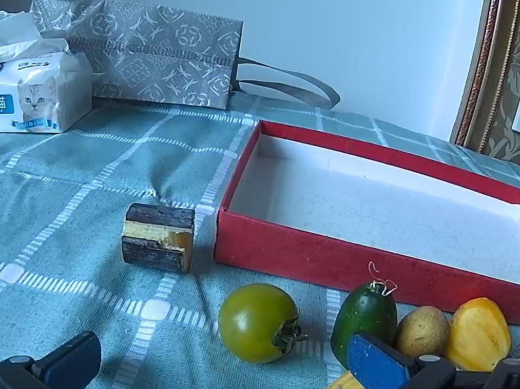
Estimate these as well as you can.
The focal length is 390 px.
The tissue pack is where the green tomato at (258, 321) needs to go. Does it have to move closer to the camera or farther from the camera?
Farther

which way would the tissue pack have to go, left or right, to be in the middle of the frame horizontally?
Right

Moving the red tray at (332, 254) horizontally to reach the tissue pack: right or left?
Left

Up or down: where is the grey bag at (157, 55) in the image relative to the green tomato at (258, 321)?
Up

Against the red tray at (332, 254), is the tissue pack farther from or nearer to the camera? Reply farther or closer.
Farther

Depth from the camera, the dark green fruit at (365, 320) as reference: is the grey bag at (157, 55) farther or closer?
Farther

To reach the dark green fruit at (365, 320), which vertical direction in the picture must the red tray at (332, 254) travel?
Down

